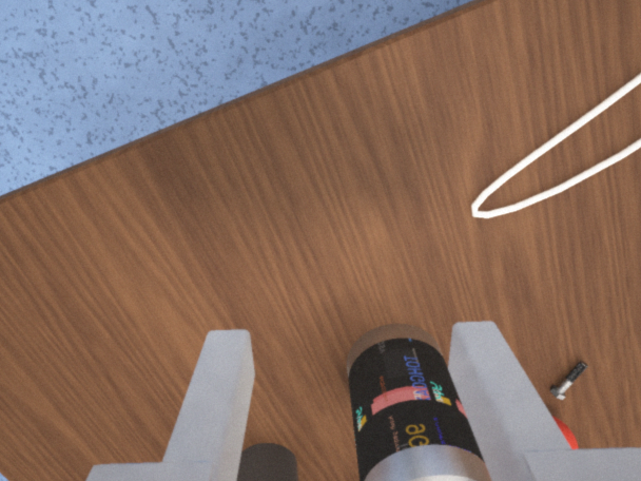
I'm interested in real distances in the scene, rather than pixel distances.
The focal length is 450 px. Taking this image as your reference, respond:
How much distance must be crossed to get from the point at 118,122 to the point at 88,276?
0.83 meters

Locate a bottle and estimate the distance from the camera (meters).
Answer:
(409,415), 0.225 meters

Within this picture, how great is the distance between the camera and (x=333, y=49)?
0.93 meters

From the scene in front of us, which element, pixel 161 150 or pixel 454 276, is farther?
pixel 454 276

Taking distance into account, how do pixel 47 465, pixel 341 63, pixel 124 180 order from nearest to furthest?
pixel 341 63 < pixel 124 180 < pixel 47 465

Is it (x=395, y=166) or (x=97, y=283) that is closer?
(x=395, y=166)

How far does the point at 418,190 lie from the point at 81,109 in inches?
37.73

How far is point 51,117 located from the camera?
97.7 centimetres

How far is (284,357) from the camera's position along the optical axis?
0.990 ft

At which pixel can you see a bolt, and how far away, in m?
[568,380], 0.309 m

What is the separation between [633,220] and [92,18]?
100.2 cm

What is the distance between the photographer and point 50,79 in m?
0.94

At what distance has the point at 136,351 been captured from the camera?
0.30 meters

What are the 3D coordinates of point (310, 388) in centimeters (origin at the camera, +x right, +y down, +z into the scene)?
(-0.7, 10.4, 31.5)

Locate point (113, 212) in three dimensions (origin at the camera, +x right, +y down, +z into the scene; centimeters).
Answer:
(-11.8, -1.6, 25.3)

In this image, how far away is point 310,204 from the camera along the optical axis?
0.832 ft

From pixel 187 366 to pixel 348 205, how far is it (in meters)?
0.16

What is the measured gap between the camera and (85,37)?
909mm

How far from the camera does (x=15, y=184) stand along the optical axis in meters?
1.04
